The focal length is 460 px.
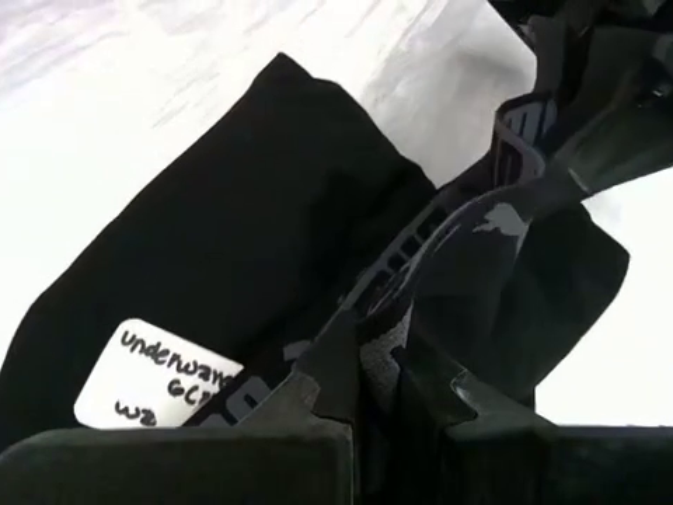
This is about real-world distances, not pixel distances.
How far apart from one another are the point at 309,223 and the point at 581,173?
0.101m

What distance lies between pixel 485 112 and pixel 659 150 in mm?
101

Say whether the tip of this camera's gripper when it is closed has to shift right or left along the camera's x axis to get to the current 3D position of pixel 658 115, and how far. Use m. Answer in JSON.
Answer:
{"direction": "right", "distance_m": 0.098}

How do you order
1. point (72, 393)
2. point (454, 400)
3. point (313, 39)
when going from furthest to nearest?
1. point (313, 39)
2. point (72, 393)
3. point (454, 400)

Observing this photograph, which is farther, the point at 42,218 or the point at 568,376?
the point at 568,376

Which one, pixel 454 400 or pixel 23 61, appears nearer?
pixel 454 400

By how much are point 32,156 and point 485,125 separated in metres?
0.205

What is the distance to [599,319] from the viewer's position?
23.4cm

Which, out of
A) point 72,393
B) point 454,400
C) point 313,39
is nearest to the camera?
point 454,400

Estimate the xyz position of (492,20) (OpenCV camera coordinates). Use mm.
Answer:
(88, -131, 258)

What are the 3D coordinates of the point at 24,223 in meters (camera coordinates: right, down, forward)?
(-0.107, -0.010, 0.152)

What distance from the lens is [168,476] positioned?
0.036 metres

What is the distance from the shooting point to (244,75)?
19.5cm

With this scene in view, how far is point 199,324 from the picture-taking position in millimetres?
165

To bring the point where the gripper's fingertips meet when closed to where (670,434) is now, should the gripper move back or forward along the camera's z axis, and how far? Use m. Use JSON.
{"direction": "back", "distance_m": 0.074}

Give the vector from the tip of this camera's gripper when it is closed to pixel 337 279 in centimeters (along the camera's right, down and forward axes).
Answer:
(-0.7, -0.9, 7.2)

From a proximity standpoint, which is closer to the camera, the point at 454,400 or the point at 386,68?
the point at 454,400

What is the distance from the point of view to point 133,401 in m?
0.151

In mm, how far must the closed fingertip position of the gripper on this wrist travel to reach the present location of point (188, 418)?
82

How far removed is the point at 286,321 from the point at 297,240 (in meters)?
0.033

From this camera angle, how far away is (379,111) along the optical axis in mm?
216

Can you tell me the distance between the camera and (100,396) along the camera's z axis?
14.9 centimetres

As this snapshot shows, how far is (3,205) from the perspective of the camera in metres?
0.151

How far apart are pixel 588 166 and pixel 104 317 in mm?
174

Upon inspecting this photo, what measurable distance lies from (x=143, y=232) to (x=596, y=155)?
161 mm

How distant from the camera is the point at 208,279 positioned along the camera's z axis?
16.9 centimetres

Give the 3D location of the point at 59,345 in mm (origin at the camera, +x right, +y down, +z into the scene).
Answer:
(-93, 31, 148)
